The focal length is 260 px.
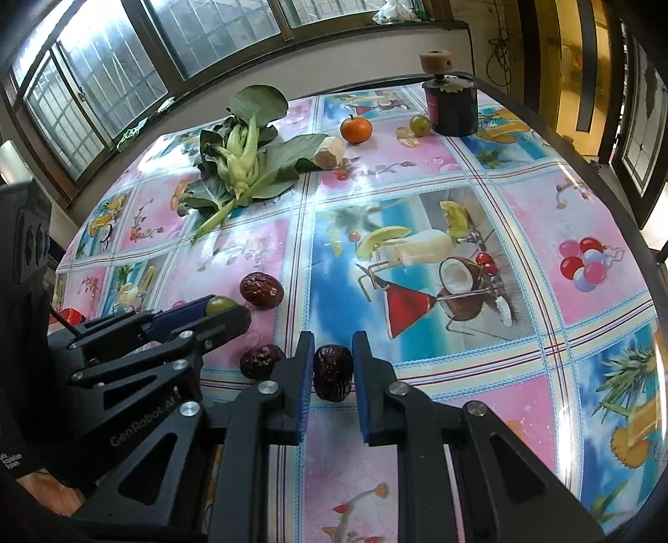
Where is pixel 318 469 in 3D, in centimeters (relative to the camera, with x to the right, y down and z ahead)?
(-0.6, 9.0, 9.5)

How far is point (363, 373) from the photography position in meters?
0.083

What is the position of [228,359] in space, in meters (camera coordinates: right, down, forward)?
(-0.062, 0.051, 0.142)

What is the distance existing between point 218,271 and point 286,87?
3.282ft

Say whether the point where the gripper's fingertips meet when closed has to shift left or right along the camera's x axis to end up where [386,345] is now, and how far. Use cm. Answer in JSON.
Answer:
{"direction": "right", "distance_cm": 2.6}

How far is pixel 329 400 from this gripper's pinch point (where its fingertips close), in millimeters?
29

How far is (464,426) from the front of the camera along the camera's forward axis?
5.8 centimetres

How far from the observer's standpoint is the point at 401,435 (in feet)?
0.201

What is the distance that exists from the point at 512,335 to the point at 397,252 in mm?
82

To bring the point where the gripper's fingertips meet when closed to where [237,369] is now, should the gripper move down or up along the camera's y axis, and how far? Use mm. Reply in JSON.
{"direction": "down", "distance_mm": 19}

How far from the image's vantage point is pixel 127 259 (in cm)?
25.0

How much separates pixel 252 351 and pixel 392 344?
0.072 m

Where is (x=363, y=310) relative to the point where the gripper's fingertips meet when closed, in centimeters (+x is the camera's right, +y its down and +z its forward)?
(1.6, -1.8, 0.6)

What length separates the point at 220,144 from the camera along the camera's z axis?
0.242m

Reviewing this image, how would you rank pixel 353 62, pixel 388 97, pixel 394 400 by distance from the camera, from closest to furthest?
pixel 394 400
pixel 388 97
pixel 353 62

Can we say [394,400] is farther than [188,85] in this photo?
No

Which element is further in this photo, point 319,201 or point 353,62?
point 353,62

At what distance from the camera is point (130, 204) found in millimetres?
287

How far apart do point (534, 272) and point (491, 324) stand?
4.5cm

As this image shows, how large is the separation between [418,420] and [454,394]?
0.164 feet

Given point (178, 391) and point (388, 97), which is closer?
point (178, 391)

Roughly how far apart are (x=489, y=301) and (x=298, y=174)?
7.31 inches

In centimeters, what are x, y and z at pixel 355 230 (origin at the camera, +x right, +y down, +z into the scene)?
(1.6, -3.0, 16.9)

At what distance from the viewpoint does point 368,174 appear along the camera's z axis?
20.1 centimetres

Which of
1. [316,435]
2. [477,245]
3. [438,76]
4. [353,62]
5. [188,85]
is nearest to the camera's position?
[316,435]

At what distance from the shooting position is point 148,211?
276 mm

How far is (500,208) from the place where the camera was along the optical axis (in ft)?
0.470
